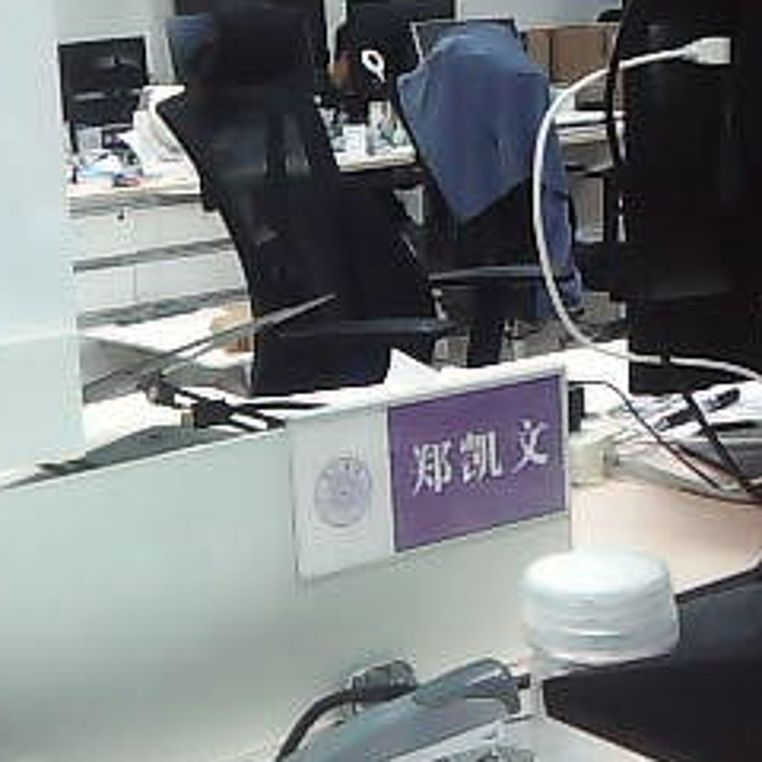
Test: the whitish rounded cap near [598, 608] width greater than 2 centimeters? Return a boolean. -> True
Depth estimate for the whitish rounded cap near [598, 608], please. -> 39.0 centimeters
